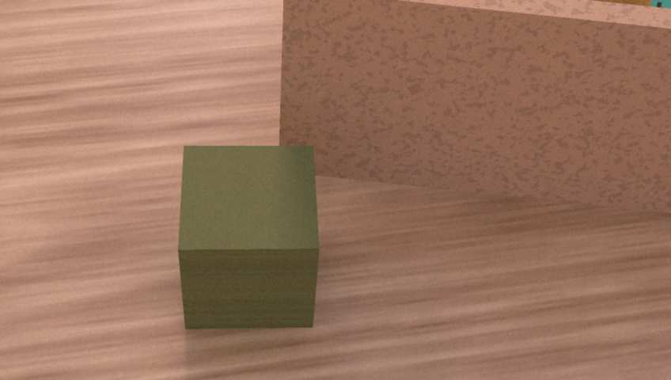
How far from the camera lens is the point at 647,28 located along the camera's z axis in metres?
0.277

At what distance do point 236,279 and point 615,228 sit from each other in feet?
0.422

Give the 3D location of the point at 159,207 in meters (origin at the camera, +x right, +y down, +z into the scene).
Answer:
(-0.056, 0.006, 0.321)

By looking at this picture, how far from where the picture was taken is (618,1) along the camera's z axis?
0.330 meters

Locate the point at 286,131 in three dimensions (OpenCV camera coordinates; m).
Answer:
(-0.016, -0.019, 0.319)

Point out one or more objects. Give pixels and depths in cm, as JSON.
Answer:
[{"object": "block", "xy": [248, 237], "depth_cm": 26.8}]

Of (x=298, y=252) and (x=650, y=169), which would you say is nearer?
(x=298, y=252)

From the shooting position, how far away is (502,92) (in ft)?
0.981

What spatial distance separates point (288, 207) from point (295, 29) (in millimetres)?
52

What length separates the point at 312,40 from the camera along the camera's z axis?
29.0 cm

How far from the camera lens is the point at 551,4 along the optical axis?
11.02 inches

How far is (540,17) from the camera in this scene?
27.7 centimetres

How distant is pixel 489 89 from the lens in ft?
0.979

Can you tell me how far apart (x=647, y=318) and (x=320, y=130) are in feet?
0.375

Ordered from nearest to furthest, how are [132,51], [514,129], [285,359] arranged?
[285,359]
[514,129]
[132,51]

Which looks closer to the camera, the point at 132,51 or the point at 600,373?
the point at 600,373

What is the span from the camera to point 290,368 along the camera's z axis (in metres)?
0.285

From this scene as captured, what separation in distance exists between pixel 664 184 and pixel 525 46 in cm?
7.4
